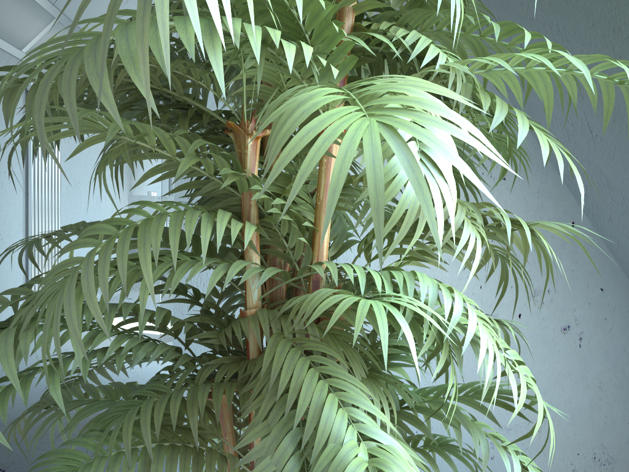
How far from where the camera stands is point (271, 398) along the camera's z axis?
626mm

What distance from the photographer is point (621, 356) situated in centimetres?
195

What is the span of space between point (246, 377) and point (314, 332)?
110mm

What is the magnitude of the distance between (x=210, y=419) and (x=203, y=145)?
392 millimetres

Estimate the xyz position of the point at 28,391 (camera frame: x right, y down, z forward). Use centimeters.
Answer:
(-32, 17, 60)

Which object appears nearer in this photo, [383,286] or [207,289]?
[207,289]

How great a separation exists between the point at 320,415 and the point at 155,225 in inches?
11.2

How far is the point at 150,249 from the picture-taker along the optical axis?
613mm

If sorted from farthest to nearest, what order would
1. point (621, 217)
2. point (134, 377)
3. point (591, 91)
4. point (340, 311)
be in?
point (134, 377) → point (621, 217) → point (591, 91) → point (340, 311)

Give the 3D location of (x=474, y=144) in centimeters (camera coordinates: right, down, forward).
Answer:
(9, -5, 32)

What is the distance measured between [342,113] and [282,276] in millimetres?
439

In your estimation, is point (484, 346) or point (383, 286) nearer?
point (484, 346)

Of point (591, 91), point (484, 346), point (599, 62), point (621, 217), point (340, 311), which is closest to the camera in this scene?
point (340, 311)

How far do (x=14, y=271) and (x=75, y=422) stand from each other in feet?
4.29

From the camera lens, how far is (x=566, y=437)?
1955 millimetres

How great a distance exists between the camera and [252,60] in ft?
2.20

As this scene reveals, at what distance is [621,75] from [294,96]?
469 millimetres

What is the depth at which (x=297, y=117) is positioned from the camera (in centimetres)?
37

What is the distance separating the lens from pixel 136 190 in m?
1.84

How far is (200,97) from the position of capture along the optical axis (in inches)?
71.9

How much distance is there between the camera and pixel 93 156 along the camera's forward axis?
6.01 ft

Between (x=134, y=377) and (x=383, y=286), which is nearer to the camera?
(x=383, y=286)

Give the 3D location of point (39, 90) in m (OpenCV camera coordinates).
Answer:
(-0.20, -0.11, 0.40)
